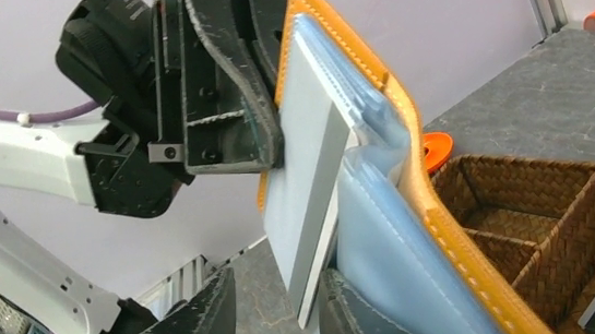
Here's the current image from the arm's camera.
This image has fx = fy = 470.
**Question:** I want to know the distance between the gripper fingertips and the woven tray at pixel (x=584, y=204). In mm, please.
**Answer:** 326 millimeters

